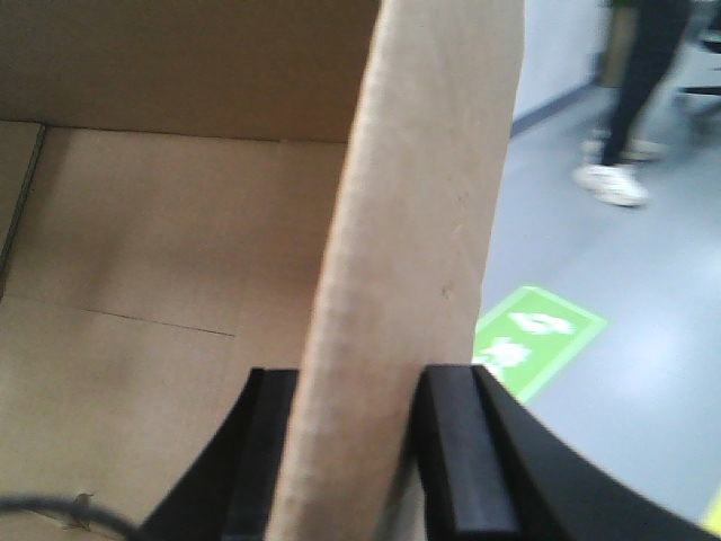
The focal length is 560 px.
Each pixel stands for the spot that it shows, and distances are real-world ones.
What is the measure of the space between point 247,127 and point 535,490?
0.316 meters

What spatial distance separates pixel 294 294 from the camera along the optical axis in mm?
340

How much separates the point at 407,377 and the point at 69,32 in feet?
0.890

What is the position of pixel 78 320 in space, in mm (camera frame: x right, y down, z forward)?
(-187, 46, 375)

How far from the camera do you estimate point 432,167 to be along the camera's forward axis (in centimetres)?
10.9

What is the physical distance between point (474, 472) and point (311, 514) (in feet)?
0.080

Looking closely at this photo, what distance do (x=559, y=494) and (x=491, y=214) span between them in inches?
5.48

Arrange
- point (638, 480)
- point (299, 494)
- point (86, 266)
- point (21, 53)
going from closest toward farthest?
1. point (299, 494)
2. point (21, 53)
3. point (86, 266)
4. point (638, 480)

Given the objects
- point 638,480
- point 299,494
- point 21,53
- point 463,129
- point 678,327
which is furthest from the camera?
point 678,327

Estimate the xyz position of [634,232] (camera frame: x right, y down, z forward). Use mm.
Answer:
(986, -67, 2049)

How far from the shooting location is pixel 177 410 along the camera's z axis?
0.334 meters

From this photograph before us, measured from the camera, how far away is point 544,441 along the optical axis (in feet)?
0.271

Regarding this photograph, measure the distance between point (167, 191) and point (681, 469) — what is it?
1.415 meters

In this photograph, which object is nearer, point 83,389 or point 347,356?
point 347,356

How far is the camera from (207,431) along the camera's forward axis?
32.4 centimetres

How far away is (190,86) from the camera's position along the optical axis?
315 mm

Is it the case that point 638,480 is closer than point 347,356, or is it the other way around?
point 347,356

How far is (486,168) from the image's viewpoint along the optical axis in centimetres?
17.2

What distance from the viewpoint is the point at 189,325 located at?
35.4cm

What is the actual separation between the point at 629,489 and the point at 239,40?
23.9 centimetres

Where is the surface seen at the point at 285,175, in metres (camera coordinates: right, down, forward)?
(-0.048, -0.049, 0.358)

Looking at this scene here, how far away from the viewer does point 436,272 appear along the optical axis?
121mm

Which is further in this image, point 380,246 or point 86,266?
point 86,266
